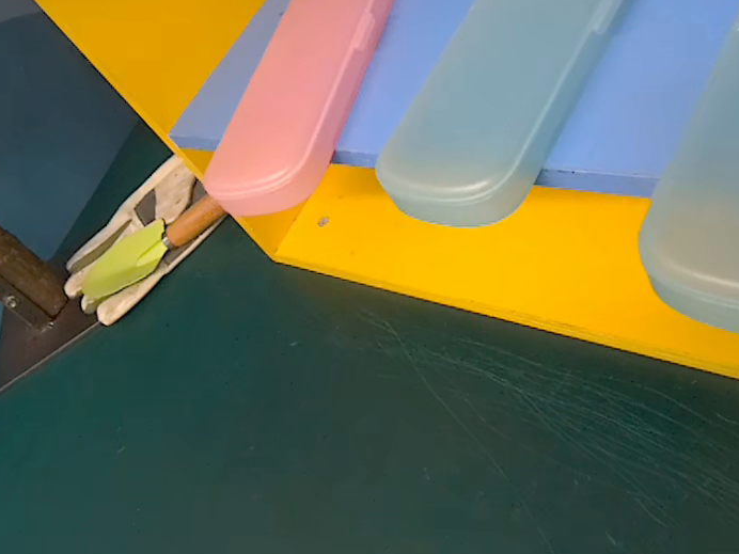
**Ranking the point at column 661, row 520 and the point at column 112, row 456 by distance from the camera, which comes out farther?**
point at column 112, row 456

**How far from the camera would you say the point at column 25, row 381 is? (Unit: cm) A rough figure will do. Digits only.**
70

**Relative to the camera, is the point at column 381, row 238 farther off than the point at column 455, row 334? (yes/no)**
yes

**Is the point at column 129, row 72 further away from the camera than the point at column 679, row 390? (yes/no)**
yes

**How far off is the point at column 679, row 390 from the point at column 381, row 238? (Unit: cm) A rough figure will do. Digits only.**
24

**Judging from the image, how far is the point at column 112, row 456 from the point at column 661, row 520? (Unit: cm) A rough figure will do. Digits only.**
41

